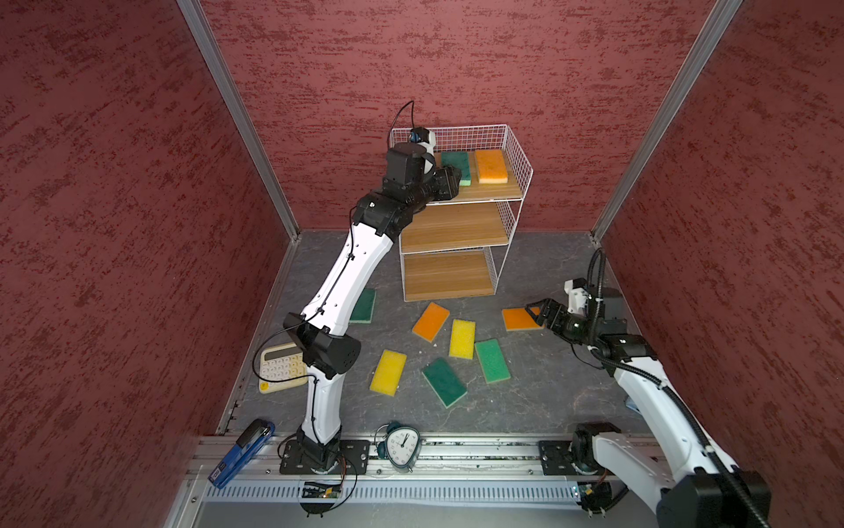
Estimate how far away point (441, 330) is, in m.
0.973
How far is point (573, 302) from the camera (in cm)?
74.0
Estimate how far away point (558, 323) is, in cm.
71.9
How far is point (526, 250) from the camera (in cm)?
118.5
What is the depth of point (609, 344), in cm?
57.8
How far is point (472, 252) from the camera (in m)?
1.165
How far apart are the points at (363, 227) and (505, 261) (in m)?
0.518
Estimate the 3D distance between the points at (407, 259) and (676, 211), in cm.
81.3
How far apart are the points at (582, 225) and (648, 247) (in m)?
0.294
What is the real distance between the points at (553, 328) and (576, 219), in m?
0.663
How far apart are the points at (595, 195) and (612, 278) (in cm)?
31.0
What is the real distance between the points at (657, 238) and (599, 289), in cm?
49.7
